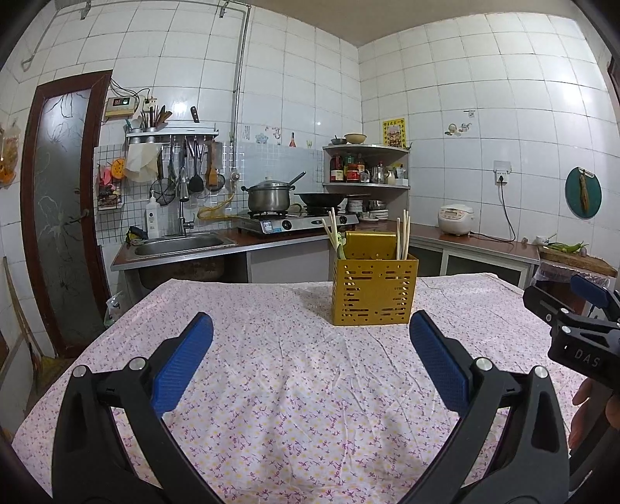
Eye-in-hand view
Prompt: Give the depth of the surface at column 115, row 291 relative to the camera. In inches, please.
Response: That's 44.6 inches.

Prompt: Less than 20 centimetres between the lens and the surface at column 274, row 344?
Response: No

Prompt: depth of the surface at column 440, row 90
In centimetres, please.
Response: Its depth is about 146.4 centimetres.

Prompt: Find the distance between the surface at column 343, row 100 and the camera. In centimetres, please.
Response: Estimated at 199.6 centimetres.

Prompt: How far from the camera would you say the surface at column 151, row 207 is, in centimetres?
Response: 116.5 centimetres, roughly.

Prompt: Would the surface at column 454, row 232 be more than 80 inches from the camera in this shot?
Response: No

